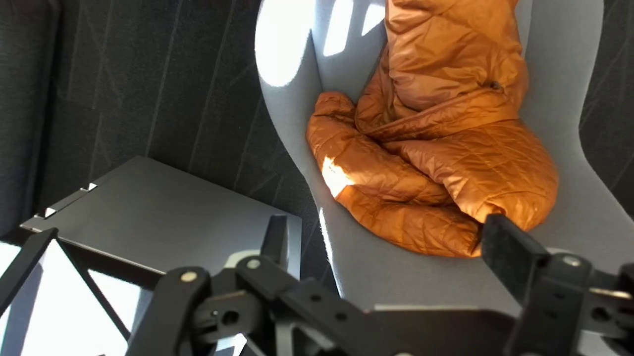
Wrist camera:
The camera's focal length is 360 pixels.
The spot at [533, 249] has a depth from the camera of 12.6 cm.
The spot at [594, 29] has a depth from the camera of 71.0 cm.
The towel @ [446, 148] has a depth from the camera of 62.3 cm.
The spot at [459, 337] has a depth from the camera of 8.7 cm.
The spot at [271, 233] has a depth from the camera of 14.1 cm.
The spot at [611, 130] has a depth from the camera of 125.5 cm.
